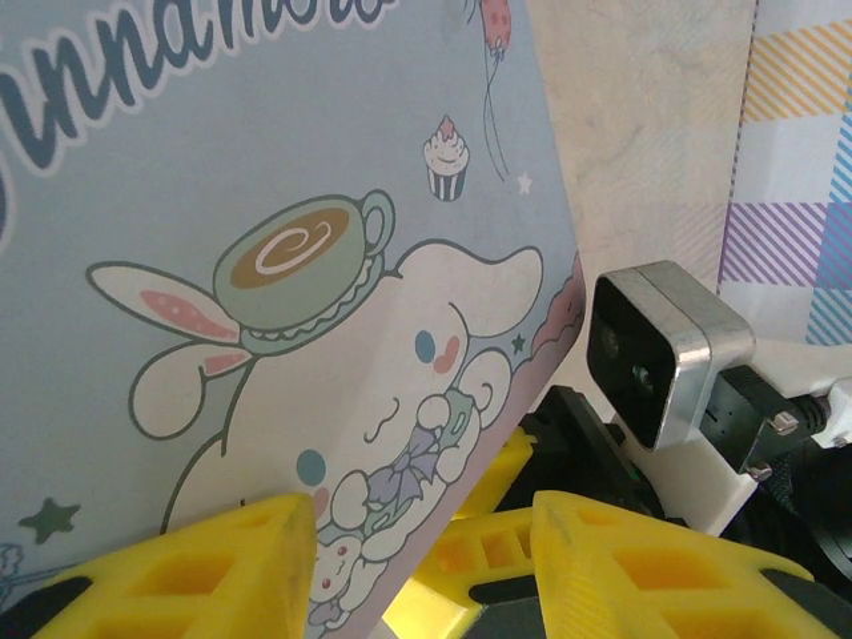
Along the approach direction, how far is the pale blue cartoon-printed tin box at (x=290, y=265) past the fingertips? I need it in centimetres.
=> That'd be 1.1 centimetres.
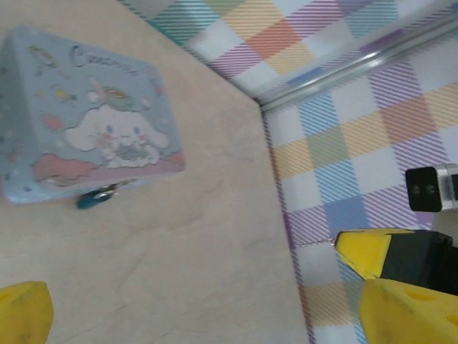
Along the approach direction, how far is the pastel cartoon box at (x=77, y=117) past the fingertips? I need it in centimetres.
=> That'd be 19.5 centimetres.
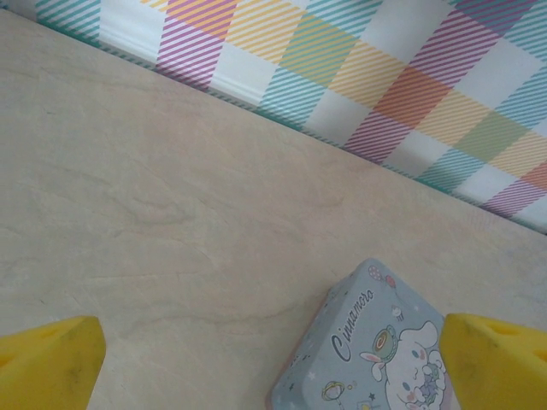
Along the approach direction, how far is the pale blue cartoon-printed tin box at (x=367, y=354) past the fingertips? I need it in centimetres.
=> That'd be 13.7 centimetres.
